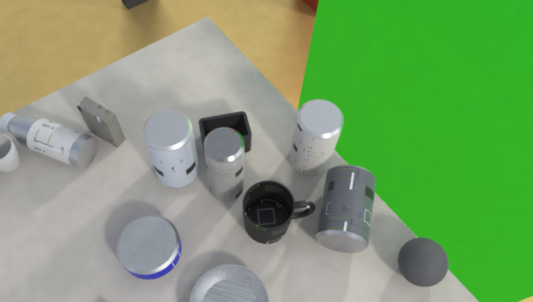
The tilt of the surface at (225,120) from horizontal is 90 deg.
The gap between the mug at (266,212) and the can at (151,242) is 9 centimeters.
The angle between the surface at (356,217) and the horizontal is 16 deg.
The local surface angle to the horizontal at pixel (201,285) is 55 deg.
